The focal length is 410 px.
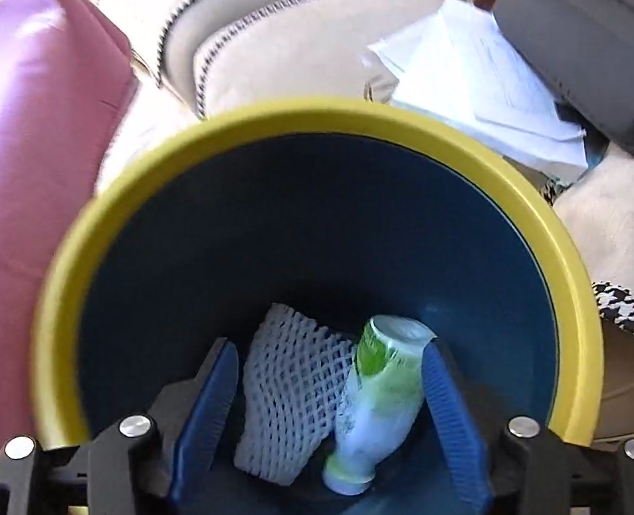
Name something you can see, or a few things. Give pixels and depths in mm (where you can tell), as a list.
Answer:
- white foam net (286, 397)
- green-and-white bottle (379, 404): 189 mm

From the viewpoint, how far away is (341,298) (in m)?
0.256

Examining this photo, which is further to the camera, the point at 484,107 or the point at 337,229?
the point at 484,107

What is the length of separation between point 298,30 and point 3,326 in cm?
62.2

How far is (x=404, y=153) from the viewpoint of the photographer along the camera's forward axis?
0.656 feet

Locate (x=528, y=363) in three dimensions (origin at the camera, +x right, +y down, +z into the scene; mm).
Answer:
(94, 48, 162)

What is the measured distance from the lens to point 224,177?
0.696ft

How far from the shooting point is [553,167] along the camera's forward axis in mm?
352

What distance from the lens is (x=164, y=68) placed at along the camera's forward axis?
2.543ft

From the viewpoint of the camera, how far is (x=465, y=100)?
368mm

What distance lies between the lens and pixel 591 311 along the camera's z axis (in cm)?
13.5

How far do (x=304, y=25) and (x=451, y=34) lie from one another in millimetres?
278

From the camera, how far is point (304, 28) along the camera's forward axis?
1.950 ft

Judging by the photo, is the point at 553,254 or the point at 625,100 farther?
the point at 625,100

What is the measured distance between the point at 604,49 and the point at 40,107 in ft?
1.596

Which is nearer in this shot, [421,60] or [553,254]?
[553,254]

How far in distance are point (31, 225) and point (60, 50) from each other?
0.467 feet

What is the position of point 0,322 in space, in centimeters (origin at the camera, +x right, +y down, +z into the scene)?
(-12.5, 2.6, 12.4)
